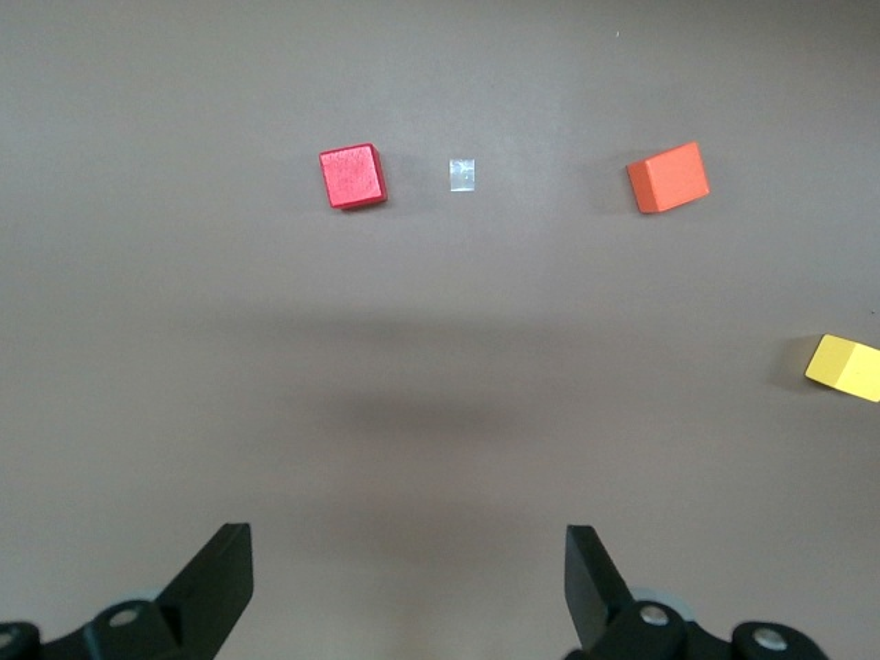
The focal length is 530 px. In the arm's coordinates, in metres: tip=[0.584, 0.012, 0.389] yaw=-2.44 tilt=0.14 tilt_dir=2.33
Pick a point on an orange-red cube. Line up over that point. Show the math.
Orange-red cube: at (670, 178)
Going straight down, the gripper lands at: (430, 307)
Offset right in the picture: about 0.223 m
Offset up in the picture: about 0.123 m
Picture right, in the arm's axes = (cos(yaw), sin(yaw)) = (cos(-2.44), sin(-2.44)) = (-0.764, -0.645)
Picture up, in the arm's axes = (-sin(yaw), cos(yaw)) = (0.645, -0.764)
Move = offset right * picture right + offset up * picture up = 0.223 * (-0.764, -0.645) + 0.123 * (0.645, -0.764) = (-0.091, -0.238) m
Target = tip + move = (0.584, 0.012) + (-0.091, -0.238) = (0.493, -0.226) m
Length of the move = sqrt((-0.091)^2 + (-0.238)^2) = 0.255 m
Lined up before the move (within 0.02 m)? 0.255 >= 0.02, so no
